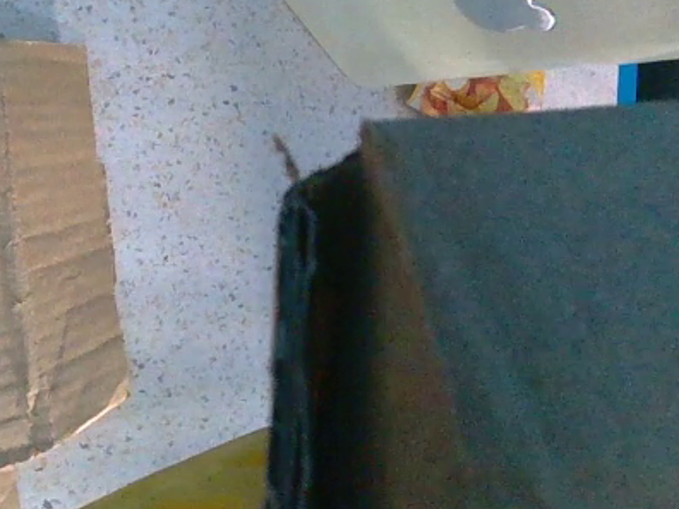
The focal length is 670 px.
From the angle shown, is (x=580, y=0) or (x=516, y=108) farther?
(x=516, y=108)

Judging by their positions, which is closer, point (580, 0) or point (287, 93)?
point (580, 0)

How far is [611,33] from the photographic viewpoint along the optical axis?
28.3cm

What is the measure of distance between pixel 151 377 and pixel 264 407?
74 millimetres

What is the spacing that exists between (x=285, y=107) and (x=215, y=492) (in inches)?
12.00

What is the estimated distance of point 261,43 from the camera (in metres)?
0.343

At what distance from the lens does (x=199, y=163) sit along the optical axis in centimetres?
31.9

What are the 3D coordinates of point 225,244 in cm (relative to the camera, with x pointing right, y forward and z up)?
(-5.7, 33.4, 0.5)

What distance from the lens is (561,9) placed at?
28.0cm

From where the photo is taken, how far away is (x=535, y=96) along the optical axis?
0.483 m

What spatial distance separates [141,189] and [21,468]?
126mm

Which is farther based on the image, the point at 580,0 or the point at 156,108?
the point at 156,108

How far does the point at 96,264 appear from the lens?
0.280 metres

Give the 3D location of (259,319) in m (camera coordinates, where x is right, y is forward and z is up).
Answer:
(-0.042, 0.353, -0.034)

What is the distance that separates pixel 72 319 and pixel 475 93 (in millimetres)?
297

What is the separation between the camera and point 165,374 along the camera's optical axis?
314mm

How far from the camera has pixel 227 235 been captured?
335 mm
